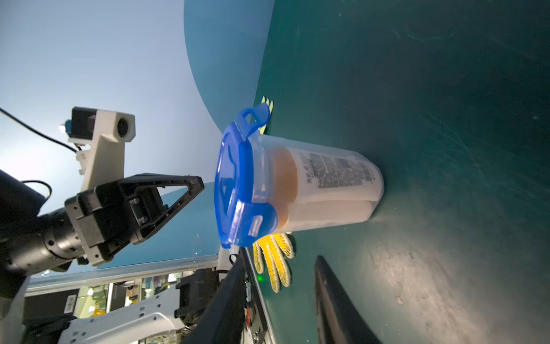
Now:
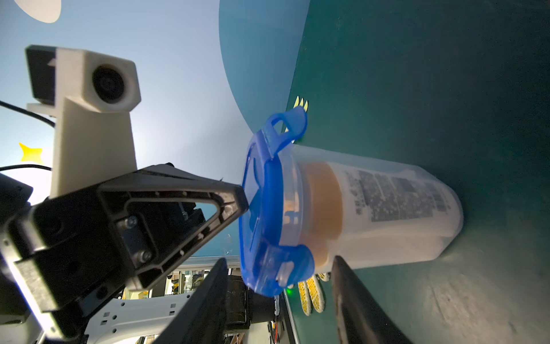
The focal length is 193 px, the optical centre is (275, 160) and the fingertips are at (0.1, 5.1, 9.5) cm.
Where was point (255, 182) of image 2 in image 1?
[230, 162]
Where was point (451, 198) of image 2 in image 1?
[376, 172]
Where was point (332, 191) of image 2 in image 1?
[290, 167]
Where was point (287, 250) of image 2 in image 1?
[257, 206]
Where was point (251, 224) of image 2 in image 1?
[226, 195]
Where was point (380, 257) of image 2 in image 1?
[326, 217]
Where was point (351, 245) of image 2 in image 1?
[305, 207]
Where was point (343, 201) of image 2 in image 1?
[297, 173]
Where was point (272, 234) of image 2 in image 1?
[245, 196]
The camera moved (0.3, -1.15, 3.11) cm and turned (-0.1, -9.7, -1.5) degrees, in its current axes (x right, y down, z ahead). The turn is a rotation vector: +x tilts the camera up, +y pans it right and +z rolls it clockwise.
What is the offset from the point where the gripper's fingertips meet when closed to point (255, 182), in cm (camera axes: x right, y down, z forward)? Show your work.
Match in image 1: (230, 162)
Lens distortion: small
Corrected for the turn = (230, 162) rotated by (0.1, 9.7, 1.5) degrees = (263, 161)
Shift in y = 161 - 182 = -21 px
Pixels from centre = 161 - 160 = 1 px
Depth = (focal length * move down - pixels from centre * move ahead) / shift = (193 * (-1.15) - 1 * 3.11) / (-21) = (-221.95 - 3.11) / (-21) = -225.06 / (-21) = 10.7 cm
Right of the camera = (x - centre x) * depth / focal length = (255 - 275) * 10.7 / 193 = -1.1 cm
Down from the camera = (y - centre y) * depth / focal length = (182 - 160) * 10.7 / 193 = 1.2 cm
From the fingertips = (right, down, depth) - fingertips = (-1.1, 1.2, 10.7) - (0.1, 5.1, 9.5) = (-1.2, -3.9, 1.2) cm
Between the fingers? no
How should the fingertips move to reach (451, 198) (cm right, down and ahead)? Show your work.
Match in image 1: (376, 172)
Lens distortion: small
Corrected for the turn = (376, 172) rotated by (0.1, 9.7, 1.5) degrees = (422, 176)
Shift in x = 422 - 451 = -29 px
Pixels from centre = 422 - 275 = 147 px
Depth = (focal length * move right - pixels from centre * move ahead) / shift = (193 * 0.3 - 147 * 3.11) / (-29) = (57.9 - 457.17) / (-29) = -399.27 / (-29) = 13.8 cm
Right of the camera ~ 12.5 cm
Down from the camera ~ 2.5 cm
From the fingertips = (right, down, depth) - fingertips = (12.5, 2.5, 13.8) - (0.1, 5.1, 9.5) = (12.4, -2.6, 4.3) cm
Between the fingers? no
